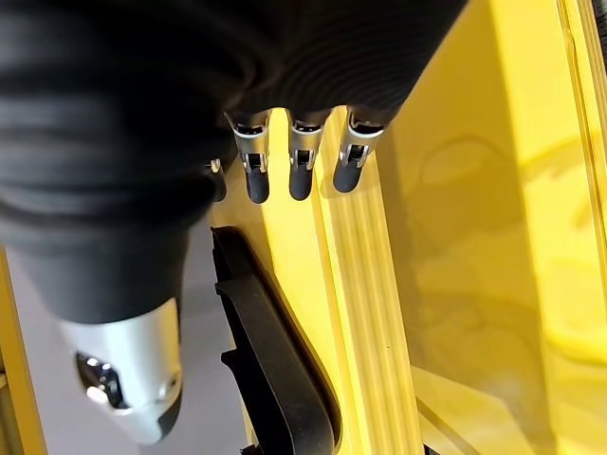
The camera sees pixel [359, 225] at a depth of 183 mm.
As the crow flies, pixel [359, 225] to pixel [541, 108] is 291 mm.
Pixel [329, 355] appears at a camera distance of 203 mm.
